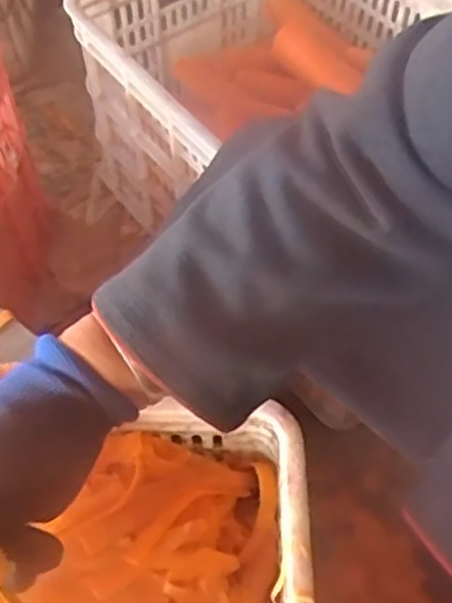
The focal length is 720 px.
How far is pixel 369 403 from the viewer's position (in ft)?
1.443

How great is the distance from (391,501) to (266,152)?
522 millimetres

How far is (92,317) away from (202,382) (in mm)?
70

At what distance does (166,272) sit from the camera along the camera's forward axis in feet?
1.179

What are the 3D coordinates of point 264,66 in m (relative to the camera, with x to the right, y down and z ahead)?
(0.048, -0.294, 0.884)

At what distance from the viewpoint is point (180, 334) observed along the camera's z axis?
35.8cm

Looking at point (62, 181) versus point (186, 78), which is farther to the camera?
point (62, 181)

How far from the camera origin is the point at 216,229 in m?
0.363

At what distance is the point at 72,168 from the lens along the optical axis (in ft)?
3.413

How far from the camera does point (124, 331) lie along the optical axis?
1.202 feet

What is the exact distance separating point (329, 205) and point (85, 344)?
0.144m

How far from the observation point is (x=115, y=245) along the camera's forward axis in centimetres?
101.2

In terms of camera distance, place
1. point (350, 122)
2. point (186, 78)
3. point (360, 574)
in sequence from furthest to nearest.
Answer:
point (186, 78) > point (360, 574) > point (350, 122)

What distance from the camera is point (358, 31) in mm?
874

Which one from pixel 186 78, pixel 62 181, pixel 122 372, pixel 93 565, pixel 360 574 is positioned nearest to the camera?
pixel 122 372

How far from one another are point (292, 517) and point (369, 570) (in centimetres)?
27.8

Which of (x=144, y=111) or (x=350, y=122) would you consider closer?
(x=350, y=122)

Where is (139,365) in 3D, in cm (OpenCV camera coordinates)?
(-4.4, 3.2, 36.6)

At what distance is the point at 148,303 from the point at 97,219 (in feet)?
2.134

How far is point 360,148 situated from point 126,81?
1.506 feet

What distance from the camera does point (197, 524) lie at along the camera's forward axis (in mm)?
554

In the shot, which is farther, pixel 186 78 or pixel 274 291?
pixel 186 78

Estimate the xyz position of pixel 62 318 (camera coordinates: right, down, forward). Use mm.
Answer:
(-219, 23, 966)
